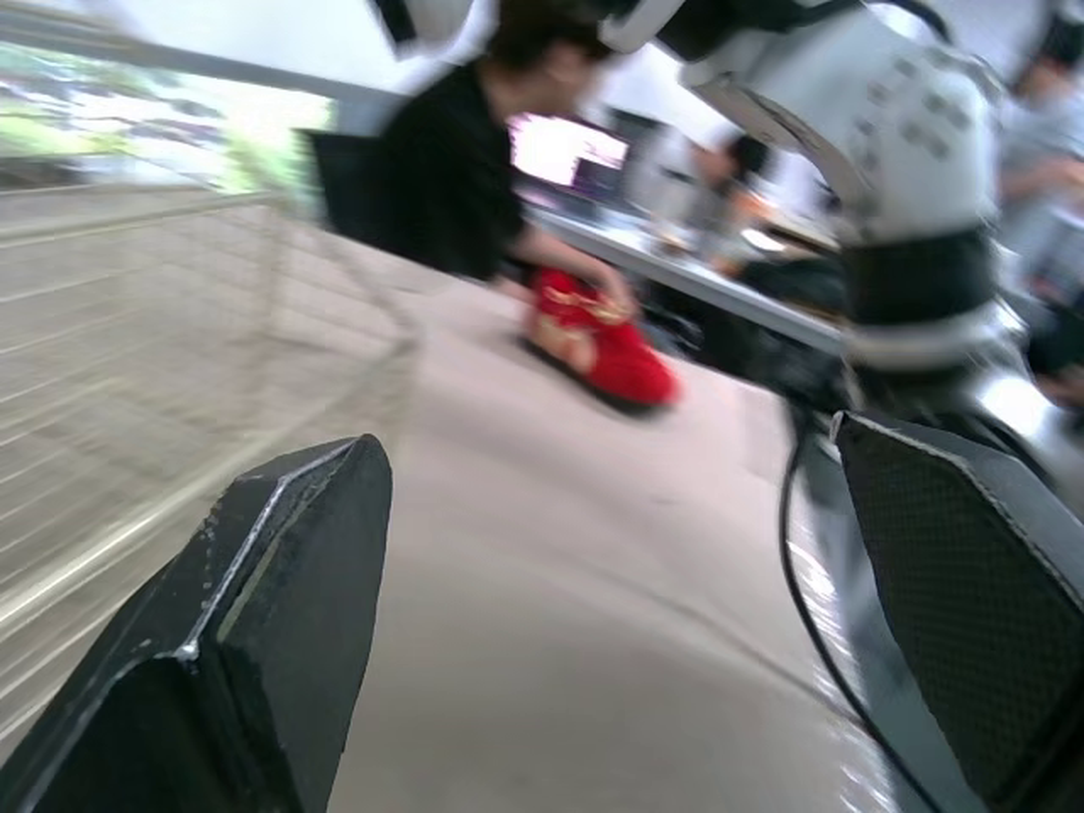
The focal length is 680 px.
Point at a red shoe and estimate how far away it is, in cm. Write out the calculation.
Location: (578, 331)
Edges: (535, 302), (676, 399)
Span in the image = √((676 − 535)² + (399 − 302)²) = 171 px
Real span ≈ 14.0 cm
Depth = focal length × real span ÷ span in the image = 680 × 14.0 ÷ 171 = 55.7 cm
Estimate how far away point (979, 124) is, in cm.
23.7
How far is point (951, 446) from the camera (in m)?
0.078
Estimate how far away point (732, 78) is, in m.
0.256
